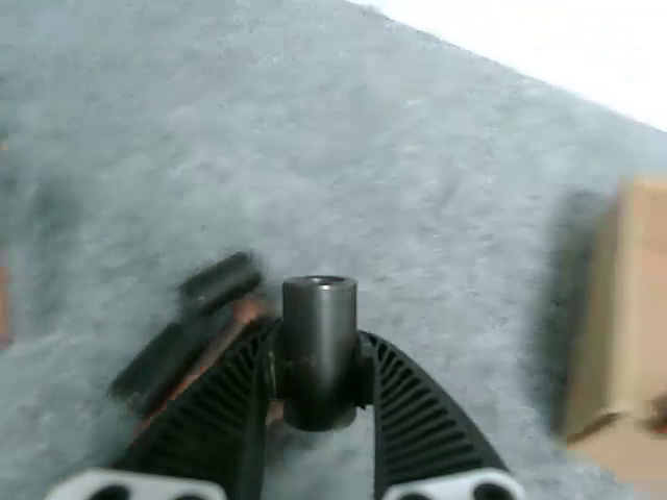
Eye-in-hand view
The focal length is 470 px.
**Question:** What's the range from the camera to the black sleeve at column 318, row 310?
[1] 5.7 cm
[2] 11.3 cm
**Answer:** [2] 11.3 cm

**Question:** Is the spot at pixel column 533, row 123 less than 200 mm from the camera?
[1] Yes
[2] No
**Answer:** [2] No

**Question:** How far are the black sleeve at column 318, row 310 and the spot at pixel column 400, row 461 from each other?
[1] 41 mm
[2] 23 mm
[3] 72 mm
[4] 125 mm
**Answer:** [1] 41 mm

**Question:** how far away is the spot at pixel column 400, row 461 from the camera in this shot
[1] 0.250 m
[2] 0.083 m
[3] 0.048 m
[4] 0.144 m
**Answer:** [2] 0.083 m

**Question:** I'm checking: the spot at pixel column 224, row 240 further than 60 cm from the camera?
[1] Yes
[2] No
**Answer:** [2] No

